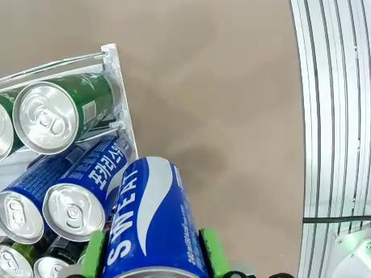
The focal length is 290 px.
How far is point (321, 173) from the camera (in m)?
0.47
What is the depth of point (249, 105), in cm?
31.6
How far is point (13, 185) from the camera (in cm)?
22.4
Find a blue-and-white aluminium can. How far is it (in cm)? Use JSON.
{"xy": [153, 224], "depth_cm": 13.0}
